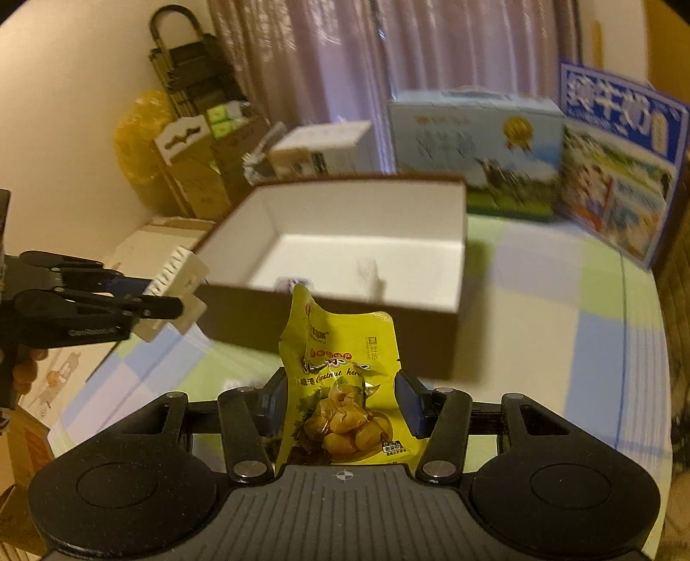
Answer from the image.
Determine whether the surface at (509, 382) is located at a distance greater than 20 centimeters from the camera.
[1] Yes
[2] No

[1]

How far into the scene is the surface at (120, 108), counting from the camera?
[1] 307.3 centimeters
[2] 71.4 centimeters
[3] 188.9 centimeters
[4] 116.2 centimeters

[4]

Distance from the surface at (331, 424) to the surface at (392, 289)?
[1] 94.6 centimeters
[2] 33.3 centimeters
[3] 159.5 centimeters
[4] 56.1 centimeters

[2]

Depth to the surface at (331, 424), please.
[1] 6.6 centimeters
[2] 12.4 centimeters

[2]

Guess how far the surface at (290, 430) is from the lens.
[1] 12.3 centimeters
[2] 25.7 centimeters
[3] 2.8 centimeters
[4] 5.8 centimeters

[1]

Tell me the distance from the camera to the surface at (355, 263).
[1] 95.6 centimeters
[2] 185.2 centimeters
[3] 49.4 centimeters
[4] 358.7 centimeters

[3]

Does the surface at (603, 402) or the surface at (392, 289) sit farther from the camera?
[1] the surface at (392, 289)
[2] the surface at (603, 402)

[1]

